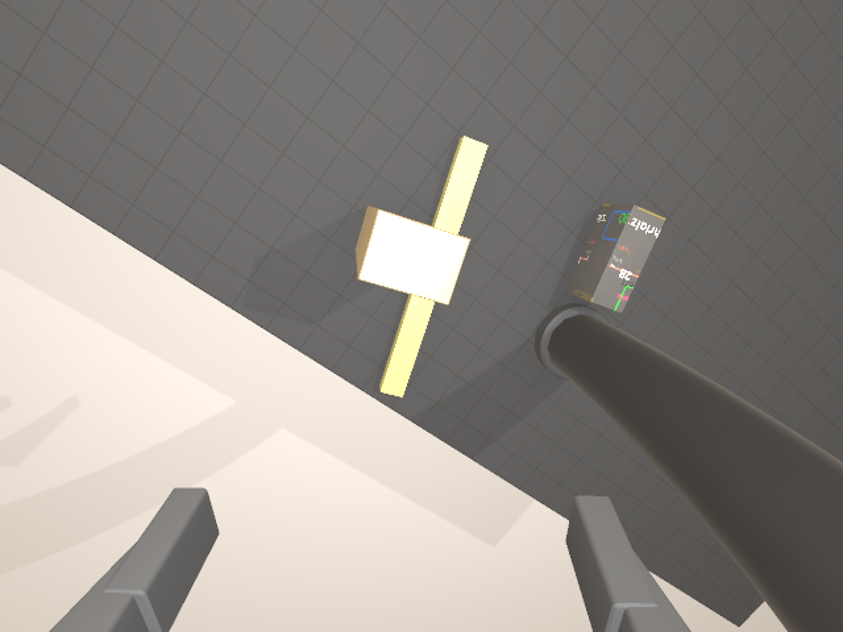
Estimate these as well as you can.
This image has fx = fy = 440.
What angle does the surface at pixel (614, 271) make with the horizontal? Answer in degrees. 1 deg
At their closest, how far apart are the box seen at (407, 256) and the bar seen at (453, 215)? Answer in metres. 0.007 m
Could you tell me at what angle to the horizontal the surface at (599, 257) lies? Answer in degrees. 90 deg
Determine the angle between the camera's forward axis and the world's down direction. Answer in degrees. 17 deg
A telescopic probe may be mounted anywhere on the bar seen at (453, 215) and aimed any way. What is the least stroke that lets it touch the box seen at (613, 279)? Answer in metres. 0.147 m
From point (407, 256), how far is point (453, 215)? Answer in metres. 0.188 m
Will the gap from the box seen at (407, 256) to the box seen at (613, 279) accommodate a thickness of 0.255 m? no
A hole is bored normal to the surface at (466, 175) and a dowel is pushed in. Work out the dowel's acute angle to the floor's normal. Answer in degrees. 0 deg
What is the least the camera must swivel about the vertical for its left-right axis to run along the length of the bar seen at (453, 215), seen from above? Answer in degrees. 72 deg
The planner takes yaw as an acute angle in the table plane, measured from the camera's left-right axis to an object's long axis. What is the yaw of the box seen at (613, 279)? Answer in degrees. 70 deg
